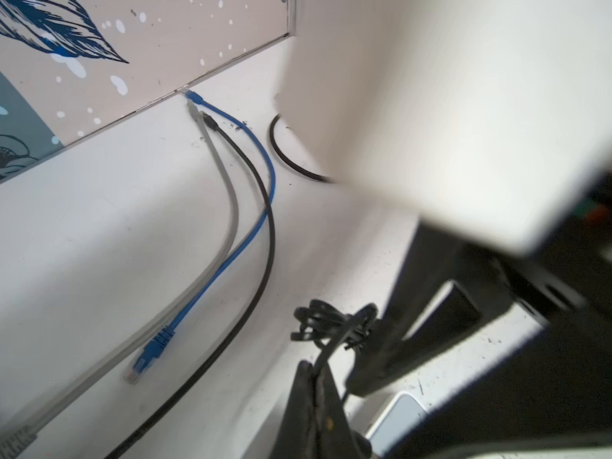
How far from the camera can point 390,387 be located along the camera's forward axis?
0.722 feet

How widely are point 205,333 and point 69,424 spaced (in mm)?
104

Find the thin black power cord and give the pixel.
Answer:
[330,347]

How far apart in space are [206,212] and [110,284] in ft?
0.374

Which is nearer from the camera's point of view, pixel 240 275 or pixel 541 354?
pixel 541 354

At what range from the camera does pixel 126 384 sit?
0.211 metres

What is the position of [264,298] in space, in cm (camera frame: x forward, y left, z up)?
(25.7, 4.1, -6.3)

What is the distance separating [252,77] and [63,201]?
1.169 feet

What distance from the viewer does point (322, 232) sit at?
30.5cm

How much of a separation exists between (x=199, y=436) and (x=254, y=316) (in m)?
0.089

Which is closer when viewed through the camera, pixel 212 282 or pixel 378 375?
pixel 378 375

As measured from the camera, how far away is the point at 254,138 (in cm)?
38.8

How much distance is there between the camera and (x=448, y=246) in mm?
84

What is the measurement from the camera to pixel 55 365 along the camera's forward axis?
216 mm

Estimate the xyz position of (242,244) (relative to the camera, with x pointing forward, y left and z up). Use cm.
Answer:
(28.5, 6.9, -1.5)

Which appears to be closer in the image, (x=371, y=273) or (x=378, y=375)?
(x=378, y=375)

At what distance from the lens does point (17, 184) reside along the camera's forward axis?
1.034ft

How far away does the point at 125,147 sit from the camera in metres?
0.364
